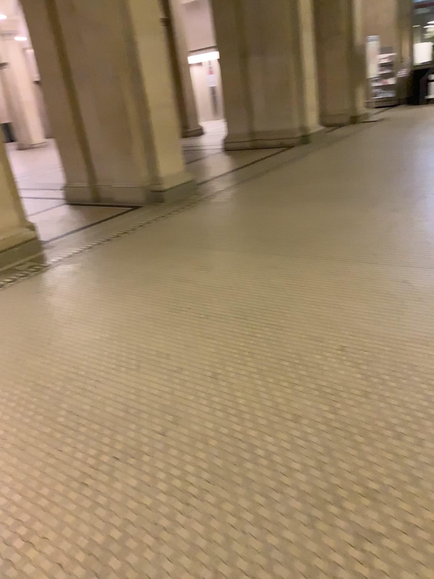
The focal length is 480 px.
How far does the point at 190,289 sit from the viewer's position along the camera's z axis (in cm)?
346

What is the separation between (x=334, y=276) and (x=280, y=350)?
101cm

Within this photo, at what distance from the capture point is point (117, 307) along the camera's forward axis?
3.34 metres

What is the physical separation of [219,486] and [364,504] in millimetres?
499

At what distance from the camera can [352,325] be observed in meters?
2.66

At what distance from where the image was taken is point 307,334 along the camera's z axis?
264 centimetres

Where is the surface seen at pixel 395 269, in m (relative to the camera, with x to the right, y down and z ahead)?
(1.23, -0.10, 3.29)

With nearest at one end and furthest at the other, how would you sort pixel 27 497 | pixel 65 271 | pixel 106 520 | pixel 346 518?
1. pixel 346 518
2. pixel 106 520
3. pixel 27 497
4. pixel 65 271

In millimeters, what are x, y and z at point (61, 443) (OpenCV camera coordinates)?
(-669, 691, 2072)

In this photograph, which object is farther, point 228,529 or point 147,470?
point 147,470

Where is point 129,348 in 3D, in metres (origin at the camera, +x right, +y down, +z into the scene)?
(-0.50, 0.38, 2.78)

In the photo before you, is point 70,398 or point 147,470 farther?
point 70,398

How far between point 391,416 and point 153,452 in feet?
3.19

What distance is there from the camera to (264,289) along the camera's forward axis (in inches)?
129

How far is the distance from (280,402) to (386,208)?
3.14 meters

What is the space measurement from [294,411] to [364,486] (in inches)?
18.6

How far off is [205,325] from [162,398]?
2.36ft

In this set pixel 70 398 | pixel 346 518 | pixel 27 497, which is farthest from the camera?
pixel 70 398

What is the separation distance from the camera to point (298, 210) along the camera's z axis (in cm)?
495

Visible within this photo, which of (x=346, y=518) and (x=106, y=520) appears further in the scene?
(x=106, y=520)

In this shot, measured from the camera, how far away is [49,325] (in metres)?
3.23

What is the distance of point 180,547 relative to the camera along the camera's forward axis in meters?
1.52

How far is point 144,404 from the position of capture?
2246mm
